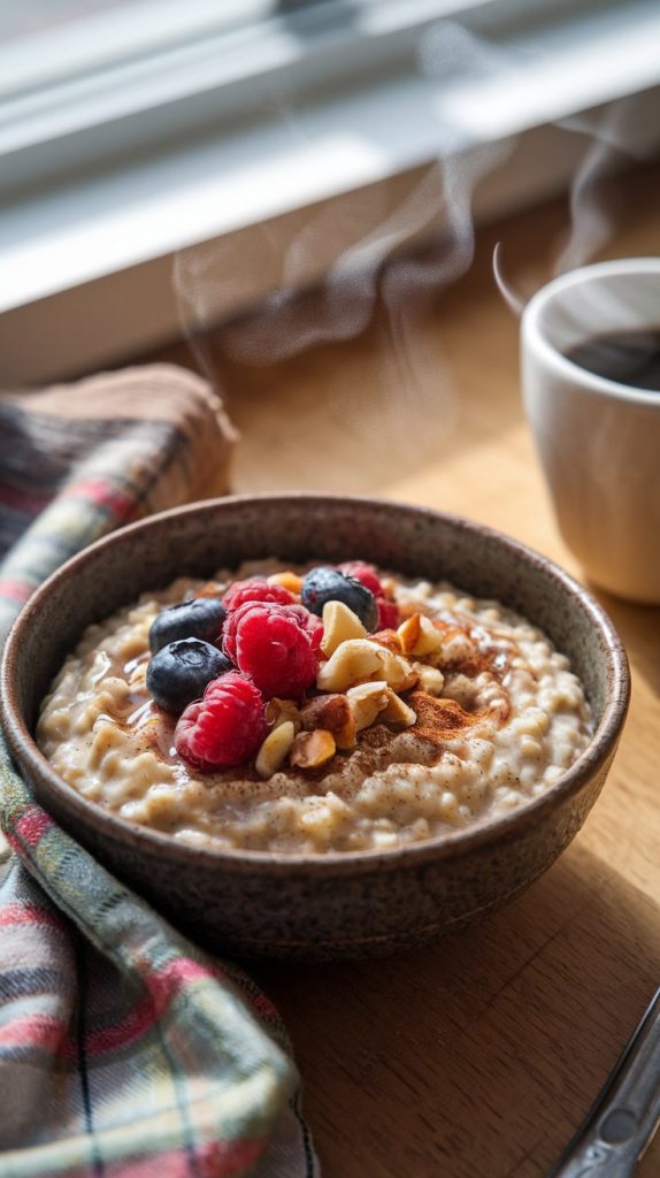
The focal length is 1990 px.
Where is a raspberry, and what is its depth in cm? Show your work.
Pixel: (222, 725)
Endpoints: (191, 764), (254, 686)
Size in the image = √((254 − 191)² + (764 − 686)²) = 100 px
True size ≈ 2.1 cm
Depth = focal length × true size ÷ size in the image = 1990 × 2.1 ÷ 100 = 41.8 cm
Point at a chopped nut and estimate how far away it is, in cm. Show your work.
Pixel: (363, 667)
Endpoints: (320, 668), (411, 667)
Size in the image = √((411 − 320)² + (668 − 667)²) = 91 px
True size ≈ 2.0 cm
Depth = focal length × true size ÷ size in the image = 1990 × 2.0 ÷ 91 = 43.7 cm
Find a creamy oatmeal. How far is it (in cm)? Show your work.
Pixel: (343, 736)
Endpoints: (41, 746), (588, 713)
Size in the image = √((588 − 41)² + (746 − 713)²) = 548 px
True size ≈ 12.0 cm
Depth = focal length × true size ÷ size in the image = 1990 × 12.0 ÷ 548 = 43.6 cm
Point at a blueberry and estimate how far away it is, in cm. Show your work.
Pixel: (184, 672)
Endpoints: (151, 694), (219, 650)
Size in the image = √((219 − 151)² + (694 − 650)²) = 81 px
True size ≈ 1.8 cm
Depth = focal length × true size ÷ size in the image = 1990 × 1.8 ÷ 81 = 44.2 cm
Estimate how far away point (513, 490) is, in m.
0.61
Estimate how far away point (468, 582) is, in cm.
50.6
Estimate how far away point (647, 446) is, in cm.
51.0
